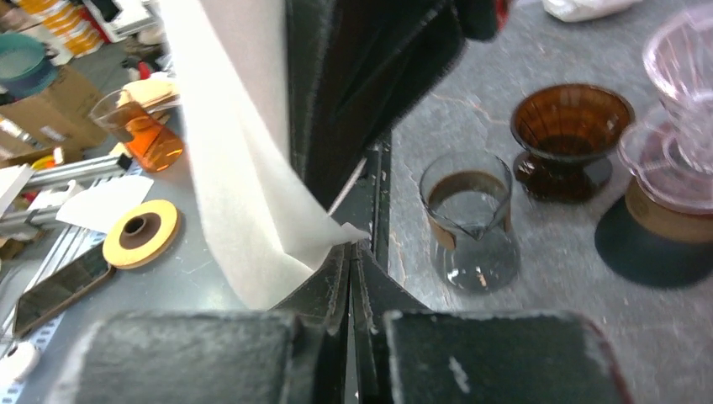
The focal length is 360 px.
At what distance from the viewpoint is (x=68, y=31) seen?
3.308m

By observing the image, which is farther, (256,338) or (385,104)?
(385,104)

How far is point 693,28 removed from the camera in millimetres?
211

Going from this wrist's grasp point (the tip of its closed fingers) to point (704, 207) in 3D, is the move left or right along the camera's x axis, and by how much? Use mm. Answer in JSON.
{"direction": "right", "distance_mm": 212}

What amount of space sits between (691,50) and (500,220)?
152mm

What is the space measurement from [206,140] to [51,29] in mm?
4462

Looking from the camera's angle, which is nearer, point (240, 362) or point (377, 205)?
point (240, 362)

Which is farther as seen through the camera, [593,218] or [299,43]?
[593,218]

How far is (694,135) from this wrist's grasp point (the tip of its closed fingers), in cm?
21.0

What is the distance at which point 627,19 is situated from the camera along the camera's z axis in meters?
0.512

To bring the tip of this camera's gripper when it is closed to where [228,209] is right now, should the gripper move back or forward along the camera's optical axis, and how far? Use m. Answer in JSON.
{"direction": "back", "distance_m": 0.039}

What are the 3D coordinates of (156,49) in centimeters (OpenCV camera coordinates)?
(-82.6, -63.9, 149.7)

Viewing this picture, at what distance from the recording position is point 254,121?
0.095 m

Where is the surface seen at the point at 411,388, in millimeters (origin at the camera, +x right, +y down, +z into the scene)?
(5, 16, 30)

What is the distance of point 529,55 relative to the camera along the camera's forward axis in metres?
0.535

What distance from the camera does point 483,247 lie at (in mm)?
298

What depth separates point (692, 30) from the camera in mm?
211

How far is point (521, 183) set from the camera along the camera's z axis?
0.411 metres

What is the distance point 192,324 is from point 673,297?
0.404 meters

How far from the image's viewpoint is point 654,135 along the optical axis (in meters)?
0.248

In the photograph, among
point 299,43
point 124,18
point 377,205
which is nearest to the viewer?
point 299,43

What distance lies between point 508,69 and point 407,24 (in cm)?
49.6

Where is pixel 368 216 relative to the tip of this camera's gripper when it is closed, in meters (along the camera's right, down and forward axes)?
(0.019, 0.000, 0.310)

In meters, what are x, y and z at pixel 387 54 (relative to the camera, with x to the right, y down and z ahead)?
(0.009, -0.044, 0.106)

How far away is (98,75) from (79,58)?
0.681 m

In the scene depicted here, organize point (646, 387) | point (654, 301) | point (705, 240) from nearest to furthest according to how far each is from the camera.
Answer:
1. point (705, 240)
2. point (646, 387)
3. point (654, 301)

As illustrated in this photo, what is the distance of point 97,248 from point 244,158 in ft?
2.012
